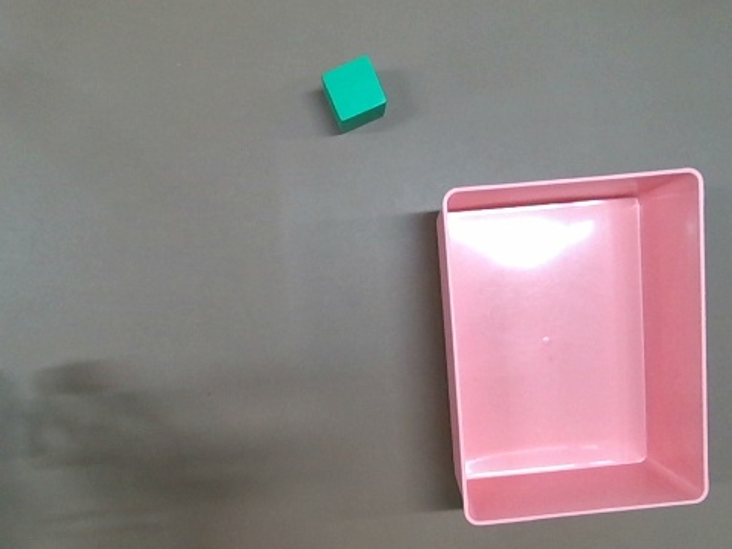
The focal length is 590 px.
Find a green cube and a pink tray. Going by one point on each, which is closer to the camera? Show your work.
Green cube: pixel (353, 91), depth ≈ 56.6 cm
Pink tray: pixel (576, 310), depth ≈ 64.3 cm
Comparison: 56.6 < 64.3
Closer to the camera: green cube
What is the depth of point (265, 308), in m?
0.639
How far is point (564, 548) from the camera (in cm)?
68.1
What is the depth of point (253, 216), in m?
0.627
